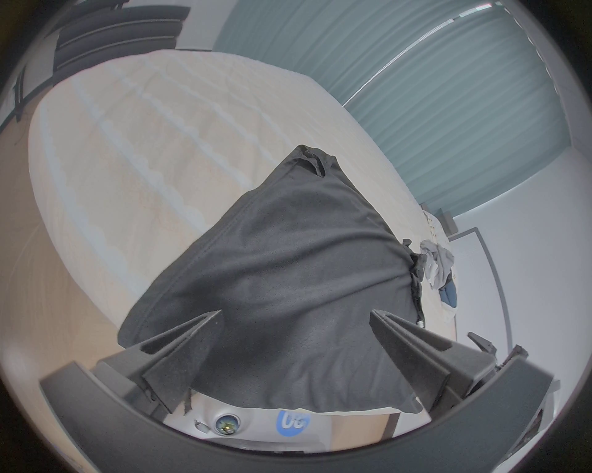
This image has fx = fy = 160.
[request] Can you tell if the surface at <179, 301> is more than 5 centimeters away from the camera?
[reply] Yep
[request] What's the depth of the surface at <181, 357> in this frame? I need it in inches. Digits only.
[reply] 1.9
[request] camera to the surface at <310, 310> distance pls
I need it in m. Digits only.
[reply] 0.163
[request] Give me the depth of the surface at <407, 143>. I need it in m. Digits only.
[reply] 1.141
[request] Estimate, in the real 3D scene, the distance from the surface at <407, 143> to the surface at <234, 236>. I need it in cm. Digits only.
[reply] 170.8
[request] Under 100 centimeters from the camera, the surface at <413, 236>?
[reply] Yep
